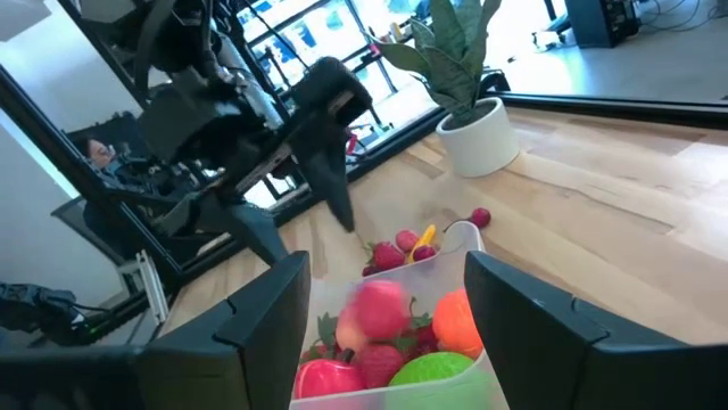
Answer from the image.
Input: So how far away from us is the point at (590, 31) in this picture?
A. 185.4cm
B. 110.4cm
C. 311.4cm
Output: C
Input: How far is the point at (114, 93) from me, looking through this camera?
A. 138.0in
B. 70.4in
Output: A
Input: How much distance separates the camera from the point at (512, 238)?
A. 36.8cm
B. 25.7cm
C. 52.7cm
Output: A
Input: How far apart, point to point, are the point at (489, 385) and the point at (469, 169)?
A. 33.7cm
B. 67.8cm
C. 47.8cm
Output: A
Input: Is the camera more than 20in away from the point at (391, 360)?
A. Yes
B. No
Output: B
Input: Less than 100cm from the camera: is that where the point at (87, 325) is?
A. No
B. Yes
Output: B
